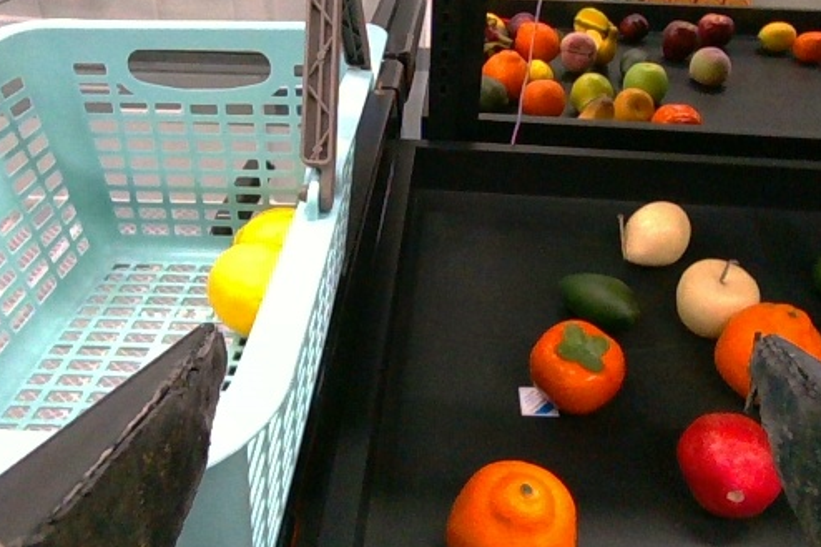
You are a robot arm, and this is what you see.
required lateral move for the lemon near (243, 285): Left
the lemon near (243, 285) approach-axis distance ahead of gripper: 27 cm
